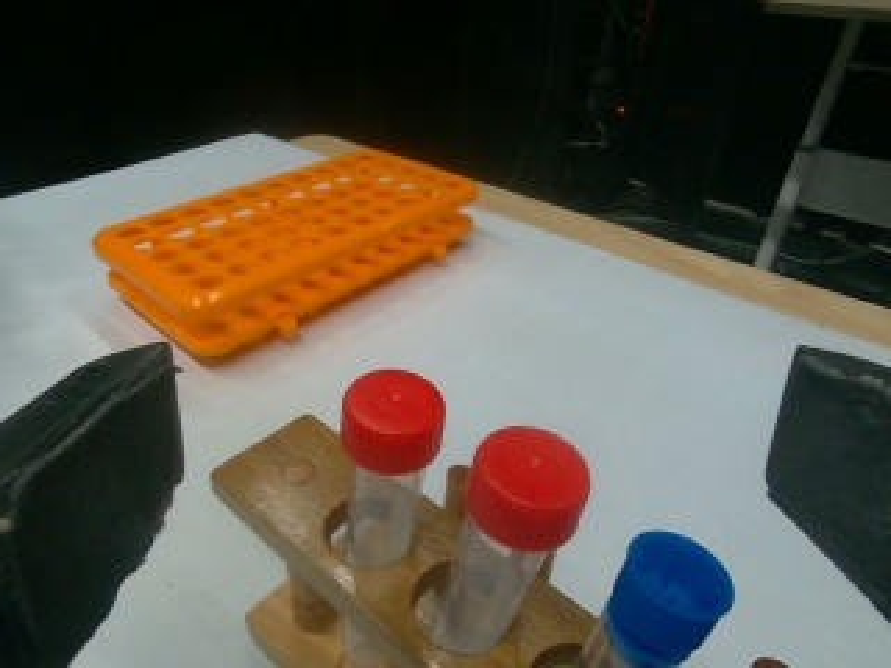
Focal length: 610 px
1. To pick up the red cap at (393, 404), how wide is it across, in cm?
1.9 cm
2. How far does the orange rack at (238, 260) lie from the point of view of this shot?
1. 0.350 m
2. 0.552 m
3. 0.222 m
1.
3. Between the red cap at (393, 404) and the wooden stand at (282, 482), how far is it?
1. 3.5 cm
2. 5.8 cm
2.
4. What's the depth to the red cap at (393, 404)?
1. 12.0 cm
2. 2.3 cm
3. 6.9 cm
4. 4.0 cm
1.
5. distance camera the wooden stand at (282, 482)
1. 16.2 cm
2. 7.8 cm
1.
